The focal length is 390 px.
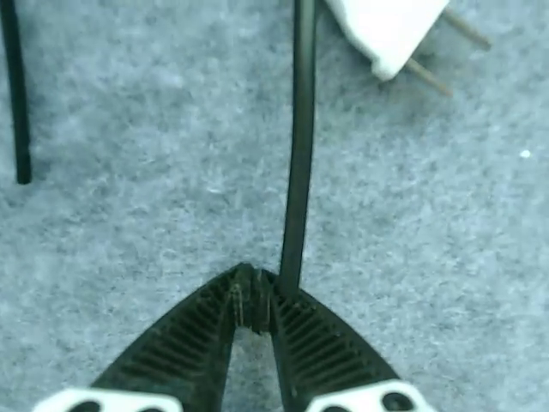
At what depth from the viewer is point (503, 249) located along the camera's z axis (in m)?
0.113

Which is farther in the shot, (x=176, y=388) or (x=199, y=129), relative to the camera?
(x=199, y=129)

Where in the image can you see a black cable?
[298,129]

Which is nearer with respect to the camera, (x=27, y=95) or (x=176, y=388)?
(x=176, y=388)

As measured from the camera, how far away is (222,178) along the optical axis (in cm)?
10.7

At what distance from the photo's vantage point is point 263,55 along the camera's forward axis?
0.316ft

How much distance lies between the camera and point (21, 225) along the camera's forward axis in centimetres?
11.2

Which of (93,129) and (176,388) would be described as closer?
(176,388)

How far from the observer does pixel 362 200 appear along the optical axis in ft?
0.357

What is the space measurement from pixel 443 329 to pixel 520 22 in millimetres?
88

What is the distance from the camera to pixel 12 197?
10.9cm

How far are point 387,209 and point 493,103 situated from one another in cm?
3.8

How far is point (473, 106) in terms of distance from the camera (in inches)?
3.95

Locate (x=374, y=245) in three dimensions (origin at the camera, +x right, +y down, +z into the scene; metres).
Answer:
(0.027, 0.011, 0.113)

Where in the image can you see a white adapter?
(390,29)

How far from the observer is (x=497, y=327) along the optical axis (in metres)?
0.121

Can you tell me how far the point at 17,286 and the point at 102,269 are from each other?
28 millimetres

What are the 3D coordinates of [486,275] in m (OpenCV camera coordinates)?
(0.061, 0.021, 0.116)

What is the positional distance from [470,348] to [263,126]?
0.312 feet
